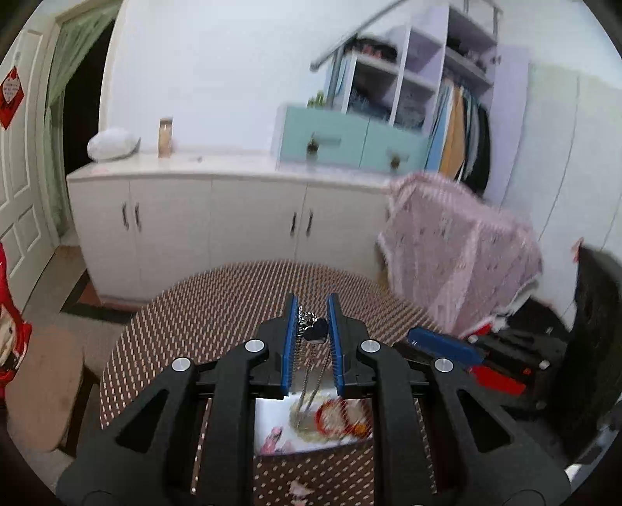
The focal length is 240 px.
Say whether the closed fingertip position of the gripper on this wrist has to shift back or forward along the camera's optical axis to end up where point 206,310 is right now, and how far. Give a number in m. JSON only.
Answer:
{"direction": "forward", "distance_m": 0.222}

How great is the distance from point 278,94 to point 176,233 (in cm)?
87.1

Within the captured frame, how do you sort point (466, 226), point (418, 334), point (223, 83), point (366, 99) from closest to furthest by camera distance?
point (418, 334) → point (466, 226) → point (366, 99) → point (223, 83)

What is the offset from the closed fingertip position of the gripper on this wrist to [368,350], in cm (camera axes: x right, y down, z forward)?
(1.9, 0.2, -5.7)

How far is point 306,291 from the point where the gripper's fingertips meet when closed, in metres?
0.319

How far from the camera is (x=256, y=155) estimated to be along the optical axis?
1.213 metres

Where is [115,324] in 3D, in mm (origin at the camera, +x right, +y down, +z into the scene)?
(-1067, 454, 913)

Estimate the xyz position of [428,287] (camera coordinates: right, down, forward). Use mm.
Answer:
(473, 192, 893)

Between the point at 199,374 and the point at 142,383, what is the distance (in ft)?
0.872

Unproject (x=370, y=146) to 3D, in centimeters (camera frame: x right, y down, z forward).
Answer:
(26.3, -42.9, 102.1)

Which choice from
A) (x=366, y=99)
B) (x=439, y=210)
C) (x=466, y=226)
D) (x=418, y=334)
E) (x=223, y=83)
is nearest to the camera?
(x=418, y=334)

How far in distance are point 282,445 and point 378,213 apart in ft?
3.348

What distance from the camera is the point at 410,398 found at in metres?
0.051

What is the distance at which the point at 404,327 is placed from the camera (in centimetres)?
39.3

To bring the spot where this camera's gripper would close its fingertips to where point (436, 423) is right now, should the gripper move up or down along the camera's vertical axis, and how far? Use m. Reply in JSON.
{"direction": "down", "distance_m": 0.018}

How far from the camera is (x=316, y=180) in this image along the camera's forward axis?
945 mm

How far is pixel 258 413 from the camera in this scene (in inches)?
8.84

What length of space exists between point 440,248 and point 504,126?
96.1 cm

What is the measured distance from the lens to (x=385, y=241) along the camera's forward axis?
1.128 metres

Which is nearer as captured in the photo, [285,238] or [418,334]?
[418,334]

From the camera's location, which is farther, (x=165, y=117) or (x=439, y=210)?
(x=165, y=117)

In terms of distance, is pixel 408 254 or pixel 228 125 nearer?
pixel 408 254

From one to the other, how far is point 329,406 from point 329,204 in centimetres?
85.0

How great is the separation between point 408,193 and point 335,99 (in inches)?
21.24

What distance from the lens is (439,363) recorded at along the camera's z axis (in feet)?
0.212

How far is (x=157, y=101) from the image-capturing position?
0.948m

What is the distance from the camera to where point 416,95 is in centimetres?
105.4
